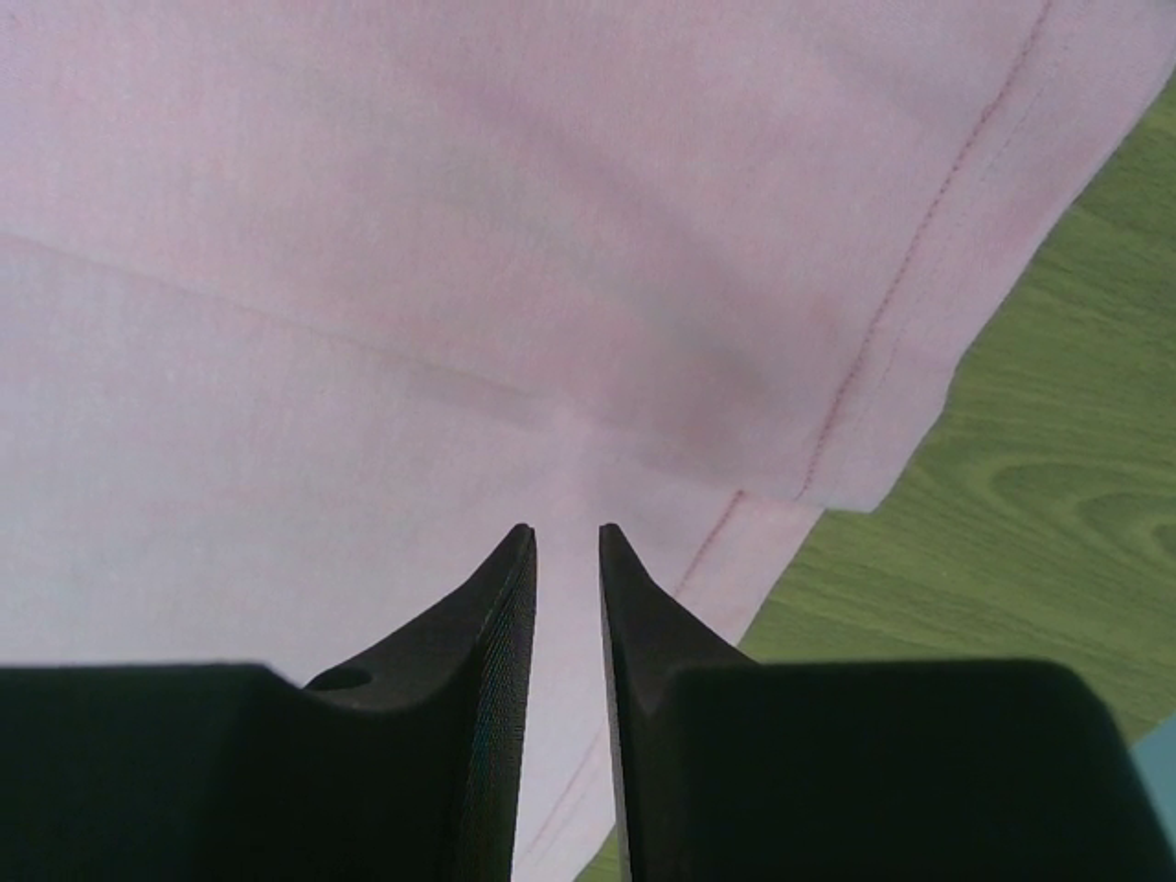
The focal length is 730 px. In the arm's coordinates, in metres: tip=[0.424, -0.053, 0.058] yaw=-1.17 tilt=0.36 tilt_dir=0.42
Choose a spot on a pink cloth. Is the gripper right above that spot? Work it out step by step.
Pink cloth: pixel (381, 283)
Where the gripper would land: (571, 455)
Offset right in the image ~ -0.039 m
Offset up in the image ~ 0.044 m
Image right, in the arm's axes = (cos(yaw), sin(yaw)) = (cos(-1.17), sin(-1.17)) = (0.390, -0.921)
Image up, in the arm's axes = (-sin(yaw), cos(yaw)) = (0.921, 0.390)
Move = offset right * image right + offset up * image up = -0.039 * (0.390, -0.921) + 0.044 * (0.921, 0.390) = (0.025, 0.053) m
New position = tip + move = (0.424, -0.053) + (0.025, 0.053) = (0.449, 0.000) m
Length of the move = sqrt(0.025**2 + 0.053**2) = 0.059 m
Lined up (within 0.02 m)? 0.059 >= 0.02, so no
